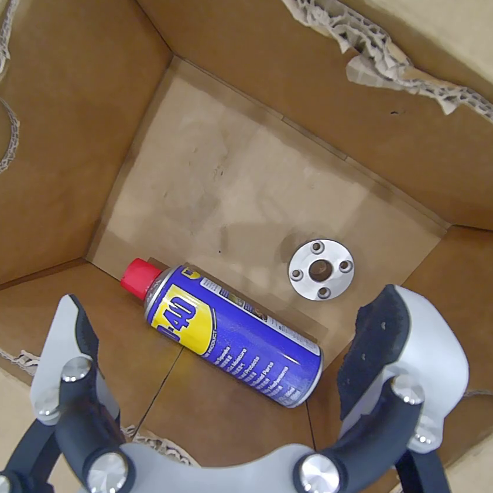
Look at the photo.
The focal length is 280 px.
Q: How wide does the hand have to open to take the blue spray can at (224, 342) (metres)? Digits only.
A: 0.061
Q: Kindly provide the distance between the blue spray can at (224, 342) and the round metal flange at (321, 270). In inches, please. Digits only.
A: 4.2
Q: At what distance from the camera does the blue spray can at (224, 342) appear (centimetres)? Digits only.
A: 23.4
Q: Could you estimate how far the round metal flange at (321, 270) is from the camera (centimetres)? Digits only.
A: 24.7
